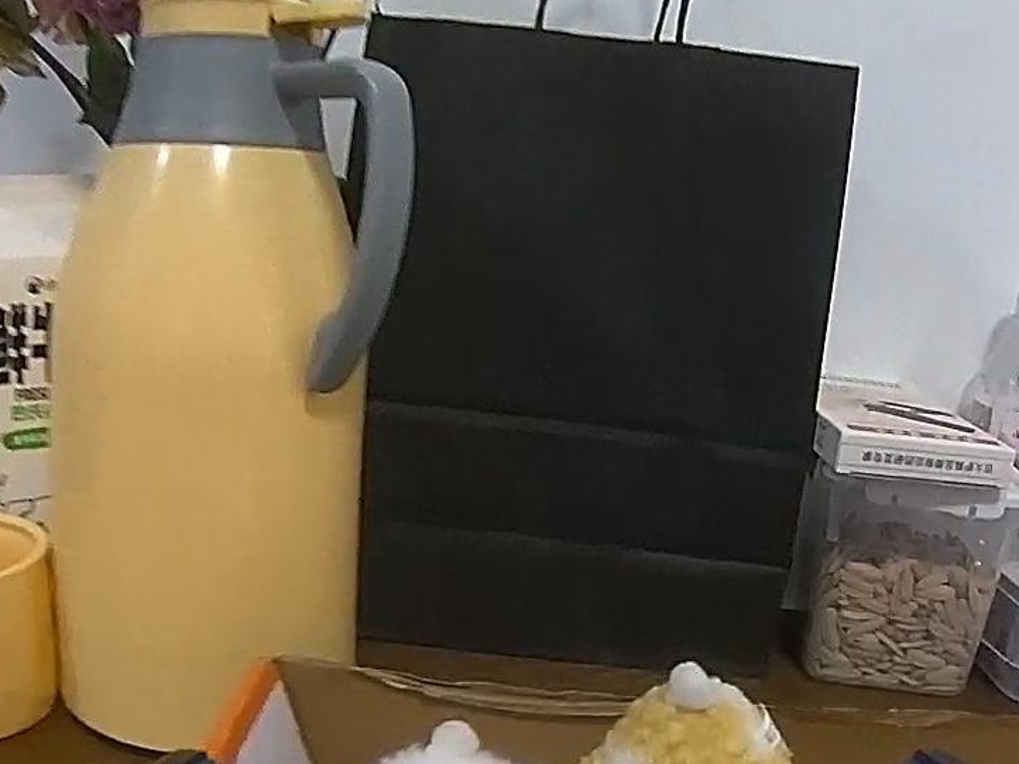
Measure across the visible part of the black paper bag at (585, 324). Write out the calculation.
Physical size ≈ 32.4 cm
Edge pixels: (552, 656), (614, 38)
Size in pixels = √((614 − 552)² + (656 − 38)²) = 621 px
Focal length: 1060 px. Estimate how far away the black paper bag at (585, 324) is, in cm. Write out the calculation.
Distance = focal length × physical size ÷ size in pixels = 1060 × 32.4 ÷ 621 = 55.3 cm
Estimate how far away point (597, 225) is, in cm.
51.4
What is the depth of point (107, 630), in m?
0.41
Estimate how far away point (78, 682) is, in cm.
42.0
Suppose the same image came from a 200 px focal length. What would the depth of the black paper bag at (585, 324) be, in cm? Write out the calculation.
Distance = focal length × physical size ÷ size in pixels = 200 × 32.4 ÷ 621 = 10.4 cm
